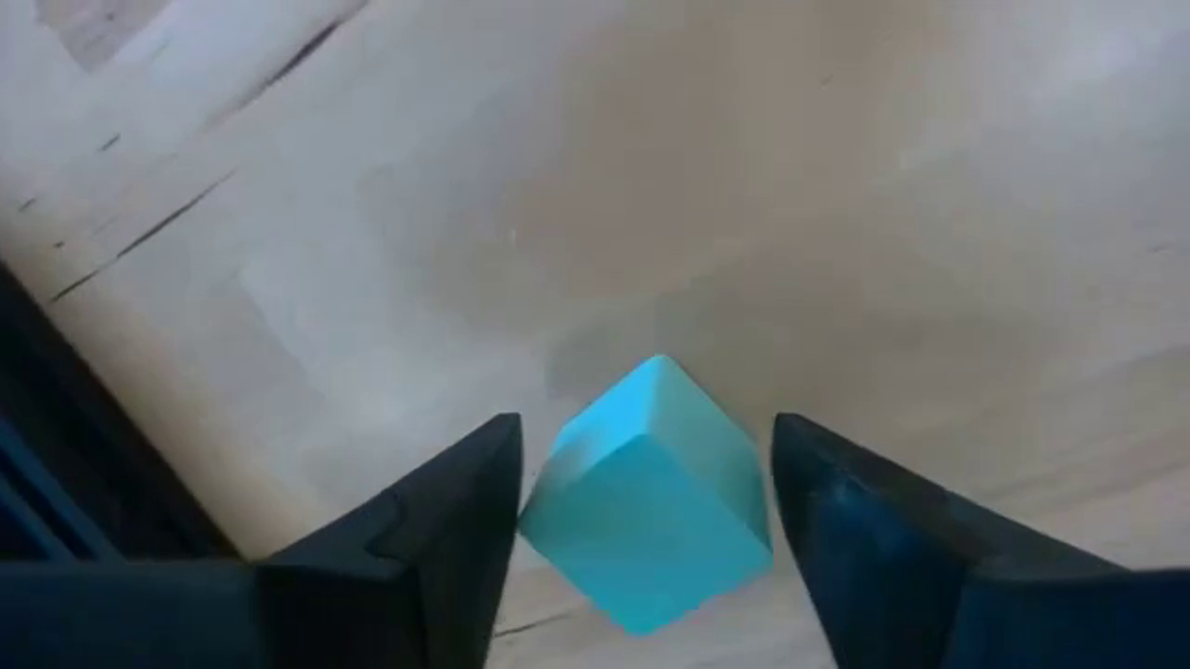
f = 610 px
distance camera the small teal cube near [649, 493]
I'd estimate 3.6 inches.
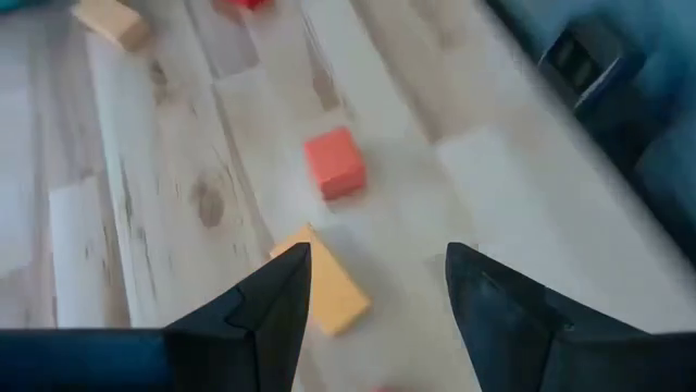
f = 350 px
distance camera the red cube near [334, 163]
I'd estimate 8.2 inches.
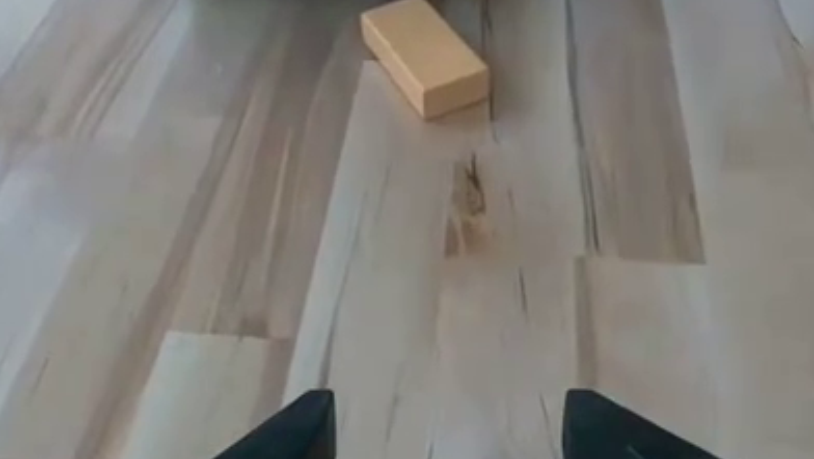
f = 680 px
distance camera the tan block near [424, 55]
I'd estimate 10.8 inches.
